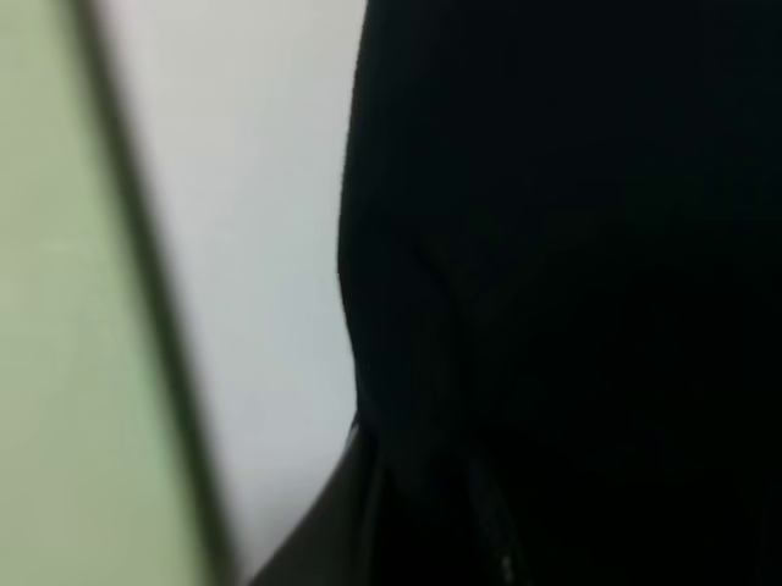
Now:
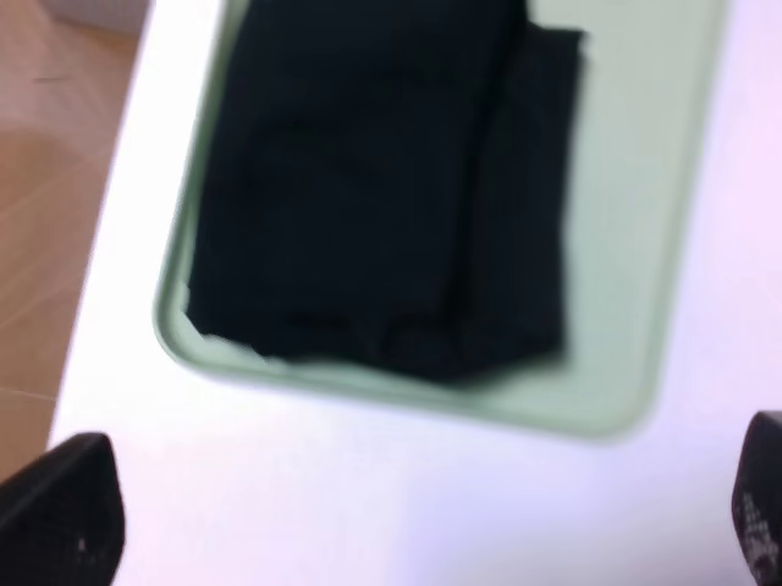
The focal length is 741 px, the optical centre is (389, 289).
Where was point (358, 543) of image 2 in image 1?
out of view
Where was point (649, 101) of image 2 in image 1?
out of view
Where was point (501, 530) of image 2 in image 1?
out of view
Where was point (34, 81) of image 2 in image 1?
out of view
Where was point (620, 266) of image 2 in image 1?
[56, 317]
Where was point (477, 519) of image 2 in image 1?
out of view
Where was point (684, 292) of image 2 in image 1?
[217, 322]
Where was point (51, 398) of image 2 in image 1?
out of view
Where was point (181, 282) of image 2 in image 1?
out of view
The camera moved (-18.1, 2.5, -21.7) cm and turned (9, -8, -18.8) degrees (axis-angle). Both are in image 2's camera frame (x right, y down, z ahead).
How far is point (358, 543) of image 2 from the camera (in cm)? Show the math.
In image 1: out of view, so can't triangulate
Depth by eye ≈ 39.0 cm
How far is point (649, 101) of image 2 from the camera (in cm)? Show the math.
In image 1: out of view, so can't triangulate
Depth by eye ≈ 41.3 cm
